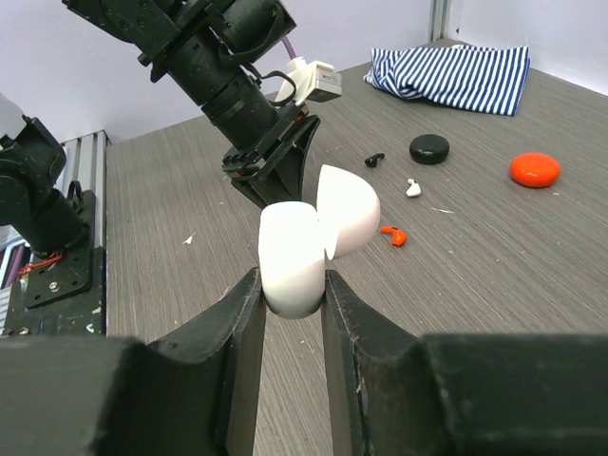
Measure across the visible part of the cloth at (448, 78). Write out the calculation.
Physical span ≈ 25.5 cm
Endpoints: (364, 76), (525, 81)
Apparent span = √((525 - 364)² + (81 - 76)²) = 161 px
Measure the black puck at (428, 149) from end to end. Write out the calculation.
Physical span ≈ 4.7 cm
Endpoints: (409, 149), (448, 149)
Apparent span = 448 - 409 = 39 px
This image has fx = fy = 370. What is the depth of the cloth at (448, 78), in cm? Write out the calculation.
Depth = focal length × physical span / apparent span = 370 × 25.5 / 161 = 58.6 cm
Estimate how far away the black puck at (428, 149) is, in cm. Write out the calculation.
Depth = focal length × physical span / apparent span = 370 × 4.7 / 39 = 44.6 cm
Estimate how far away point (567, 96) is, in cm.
53.7
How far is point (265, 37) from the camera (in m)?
0.312
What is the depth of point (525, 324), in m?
0.304
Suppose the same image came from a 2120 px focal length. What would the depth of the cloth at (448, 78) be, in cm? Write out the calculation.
Depth = focal length × physical span / apparent span = 2120 × 25.5 / 161 = 335.8 cm
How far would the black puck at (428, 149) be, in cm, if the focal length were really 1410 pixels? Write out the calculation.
Depth = focal length × physical span / apparent span = 1410 × 4.7 / 39 = 169.9 cm
